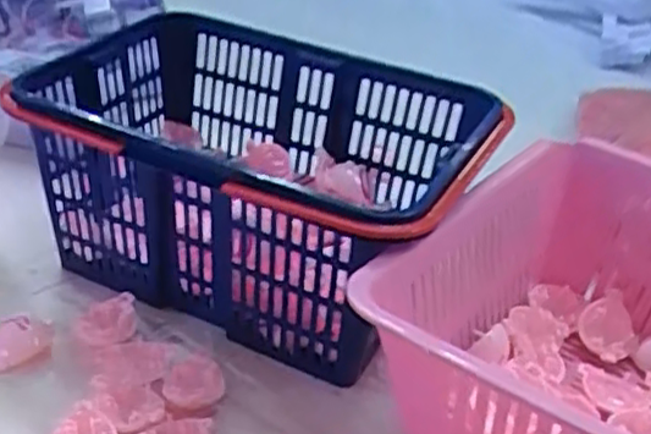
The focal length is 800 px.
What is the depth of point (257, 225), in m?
0.40
